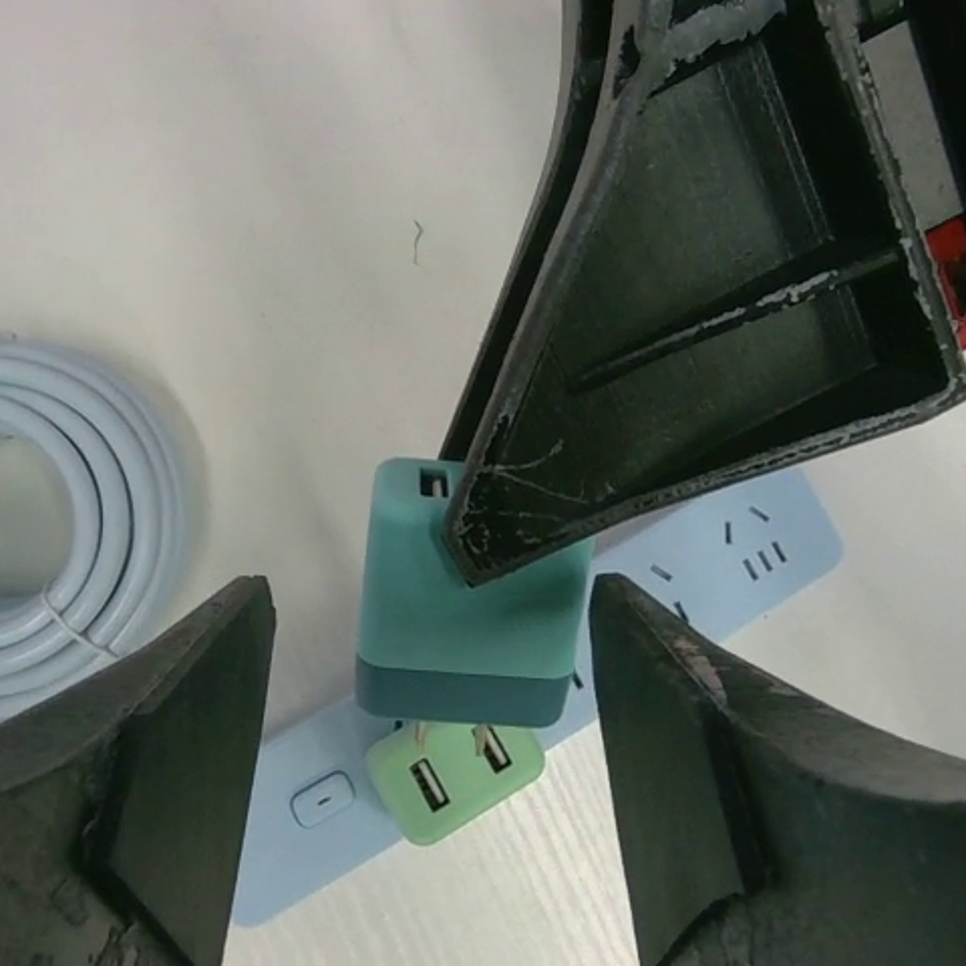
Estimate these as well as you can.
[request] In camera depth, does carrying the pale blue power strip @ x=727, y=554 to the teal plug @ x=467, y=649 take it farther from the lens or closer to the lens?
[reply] Closer
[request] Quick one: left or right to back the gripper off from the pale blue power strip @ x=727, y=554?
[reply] Left
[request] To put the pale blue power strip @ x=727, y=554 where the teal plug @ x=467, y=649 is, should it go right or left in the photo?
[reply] Left
